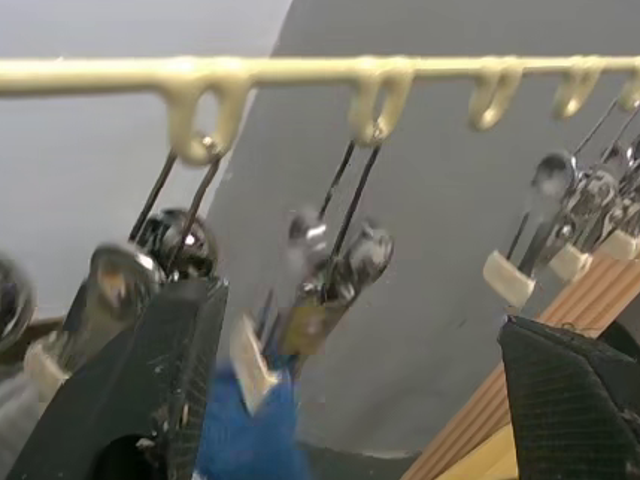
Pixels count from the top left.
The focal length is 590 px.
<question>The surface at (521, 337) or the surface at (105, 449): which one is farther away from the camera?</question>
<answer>the surface at (521, 337)</answer>
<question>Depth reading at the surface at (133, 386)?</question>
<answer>6.8 centimetres</answer>
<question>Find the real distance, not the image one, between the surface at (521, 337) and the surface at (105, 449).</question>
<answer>7.4 centimetres</answer>
